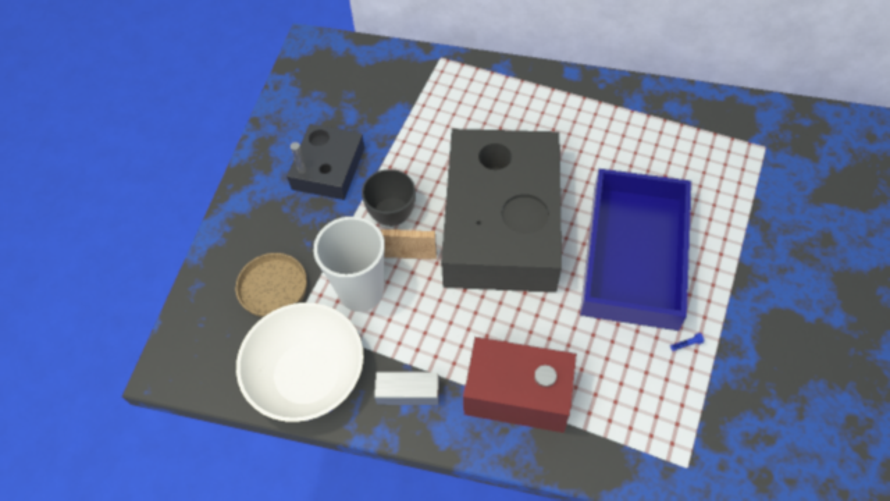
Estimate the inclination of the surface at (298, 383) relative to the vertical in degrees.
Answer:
about 90 degrees
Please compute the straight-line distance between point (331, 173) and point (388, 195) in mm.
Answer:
about 73 millimeters
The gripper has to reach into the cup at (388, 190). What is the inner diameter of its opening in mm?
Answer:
about 58 millimeters
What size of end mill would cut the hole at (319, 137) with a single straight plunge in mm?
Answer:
about 26 millimeters
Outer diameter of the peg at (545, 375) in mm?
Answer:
about 20 millimeters
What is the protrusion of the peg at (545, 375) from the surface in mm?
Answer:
about 7 millimeters
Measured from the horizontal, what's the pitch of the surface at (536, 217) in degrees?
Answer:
about 1 degree
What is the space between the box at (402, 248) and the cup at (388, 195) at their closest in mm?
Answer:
about 23 millimeters
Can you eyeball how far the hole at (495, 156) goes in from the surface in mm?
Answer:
about 47 millimeters
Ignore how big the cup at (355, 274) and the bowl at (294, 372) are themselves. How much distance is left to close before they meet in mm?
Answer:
about 17 millimeters
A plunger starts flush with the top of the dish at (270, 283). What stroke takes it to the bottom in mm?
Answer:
about 11 millimeters
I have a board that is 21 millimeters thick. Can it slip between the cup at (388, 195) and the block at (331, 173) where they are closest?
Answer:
yes
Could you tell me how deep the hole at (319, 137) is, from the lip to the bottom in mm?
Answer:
about 11 millimeters
